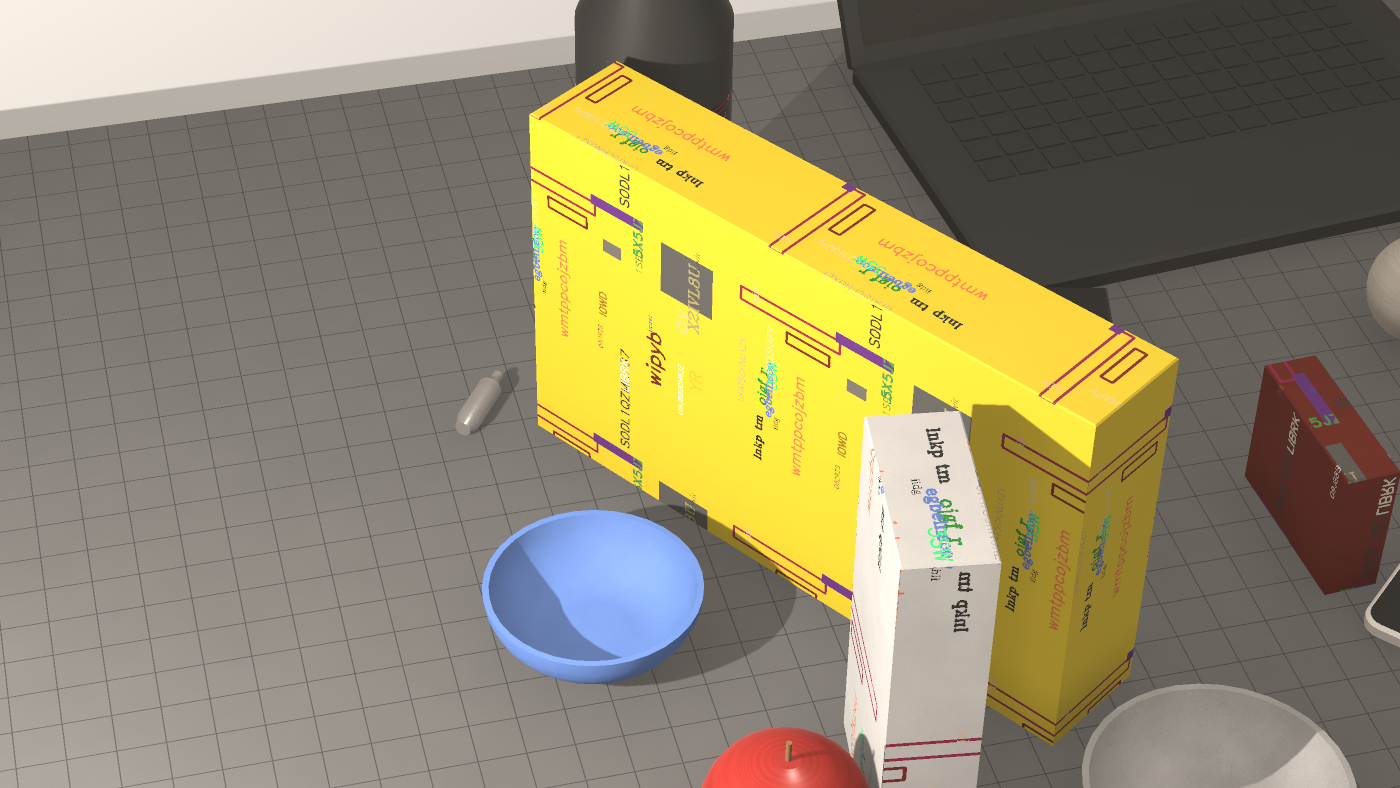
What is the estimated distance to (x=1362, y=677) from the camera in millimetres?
1349

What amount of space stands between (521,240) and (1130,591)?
0.435 metres

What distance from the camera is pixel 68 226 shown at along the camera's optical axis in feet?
5.209

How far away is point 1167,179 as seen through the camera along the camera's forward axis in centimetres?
161.4

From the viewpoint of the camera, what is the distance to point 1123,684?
1.344 meters

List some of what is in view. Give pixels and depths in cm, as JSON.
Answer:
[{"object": "bowl", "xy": [593, 595], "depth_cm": 137.6}]

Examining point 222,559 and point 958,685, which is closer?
point 958,685

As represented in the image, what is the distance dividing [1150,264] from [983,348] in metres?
0.359

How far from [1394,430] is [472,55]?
635 mm

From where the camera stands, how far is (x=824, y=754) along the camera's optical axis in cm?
122.1

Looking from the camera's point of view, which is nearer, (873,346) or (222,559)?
(873,346)

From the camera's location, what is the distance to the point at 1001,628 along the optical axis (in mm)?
1297

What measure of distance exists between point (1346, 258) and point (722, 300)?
0.427m

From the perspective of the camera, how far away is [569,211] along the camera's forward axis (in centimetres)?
136.4

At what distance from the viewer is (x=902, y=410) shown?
127.0 centimetres

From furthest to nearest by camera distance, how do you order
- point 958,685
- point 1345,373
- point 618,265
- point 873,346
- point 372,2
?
point 372,2 > point 1345,373 > point 618,265 > point 873,346 > point 958,685

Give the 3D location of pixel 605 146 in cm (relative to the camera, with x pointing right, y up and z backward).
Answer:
(-4.2, 11.1, -132.9)

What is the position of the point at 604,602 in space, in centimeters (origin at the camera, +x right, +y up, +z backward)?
(-4.4, -9.6, -137.3)
